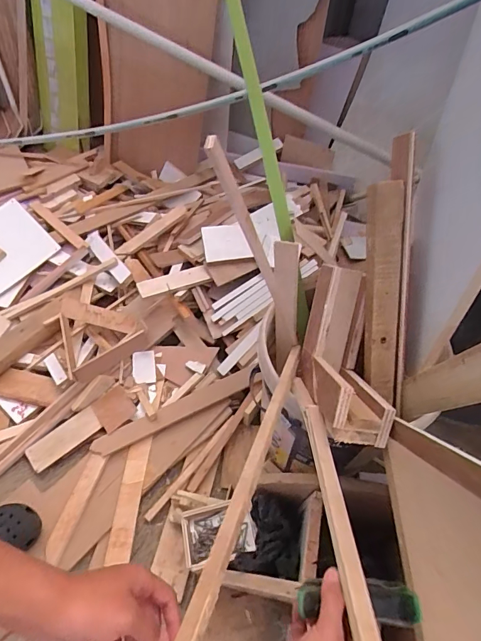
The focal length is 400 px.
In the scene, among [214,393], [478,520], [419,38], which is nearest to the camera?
[478,520]

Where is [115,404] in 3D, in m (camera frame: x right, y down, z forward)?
(-0.291, 0.196, 0.924)

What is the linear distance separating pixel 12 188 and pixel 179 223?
0.623 metres

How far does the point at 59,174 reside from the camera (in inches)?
54.91

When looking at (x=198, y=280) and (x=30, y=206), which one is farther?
(x=30, y=206)

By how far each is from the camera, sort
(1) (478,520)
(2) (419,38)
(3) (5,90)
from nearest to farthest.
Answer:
(1) (478,520)
(2) (419,38)
(3) (5,90)

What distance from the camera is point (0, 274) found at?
1115 mm

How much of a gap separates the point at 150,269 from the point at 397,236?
2.400ft

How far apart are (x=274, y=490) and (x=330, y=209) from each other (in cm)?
93.5

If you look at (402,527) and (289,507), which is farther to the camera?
(289,507)

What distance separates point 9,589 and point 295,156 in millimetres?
1456

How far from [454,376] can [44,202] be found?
1376mm

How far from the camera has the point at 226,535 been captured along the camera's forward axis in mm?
336

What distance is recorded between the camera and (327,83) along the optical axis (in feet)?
4.535

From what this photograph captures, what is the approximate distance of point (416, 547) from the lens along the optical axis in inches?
18.33

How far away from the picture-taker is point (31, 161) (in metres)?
1.481

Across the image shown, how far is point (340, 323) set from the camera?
2.141ft

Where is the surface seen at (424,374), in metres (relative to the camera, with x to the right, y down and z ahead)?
(0.243, 0.072, 0.523)

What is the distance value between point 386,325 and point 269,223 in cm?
60.9

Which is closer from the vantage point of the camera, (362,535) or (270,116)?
(362,535)

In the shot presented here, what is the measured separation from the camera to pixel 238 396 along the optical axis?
93.5 cm

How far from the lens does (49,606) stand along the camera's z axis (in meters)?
0.302

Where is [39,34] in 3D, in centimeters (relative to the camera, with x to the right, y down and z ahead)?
(-70.2, -99.8, 138.6)
